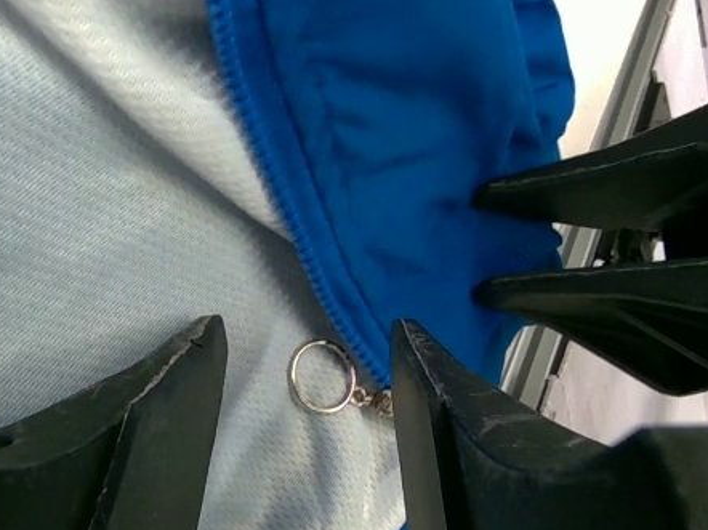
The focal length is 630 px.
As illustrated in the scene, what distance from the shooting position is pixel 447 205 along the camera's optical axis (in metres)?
0.193

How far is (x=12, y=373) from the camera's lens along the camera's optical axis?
0.115 metres

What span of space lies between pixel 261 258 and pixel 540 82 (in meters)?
0.137

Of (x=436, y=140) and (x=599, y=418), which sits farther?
(x=599, y=418)

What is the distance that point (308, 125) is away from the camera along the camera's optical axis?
0.140 m

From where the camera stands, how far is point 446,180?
18.7 centimetres

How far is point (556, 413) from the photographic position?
1.091 ft

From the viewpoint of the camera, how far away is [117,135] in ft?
0.433

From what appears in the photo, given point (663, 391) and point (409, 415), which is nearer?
point (409, 415)

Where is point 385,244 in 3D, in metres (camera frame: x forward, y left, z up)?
(0.174, -0.008, 0.006)

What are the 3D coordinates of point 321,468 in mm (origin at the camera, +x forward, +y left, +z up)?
(185, 10, -60)

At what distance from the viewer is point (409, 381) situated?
0.113 m

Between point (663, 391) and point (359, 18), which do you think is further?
point (663, 391)

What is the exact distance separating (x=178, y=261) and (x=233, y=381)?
0.114ft

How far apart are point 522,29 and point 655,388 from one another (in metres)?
0.132

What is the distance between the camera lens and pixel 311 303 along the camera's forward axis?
0.182 meters

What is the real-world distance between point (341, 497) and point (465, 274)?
0.079 metres

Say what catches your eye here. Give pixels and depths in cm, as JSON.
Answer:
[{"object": "blue zip teeth", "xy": [231, 64], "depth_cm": 12.2}]
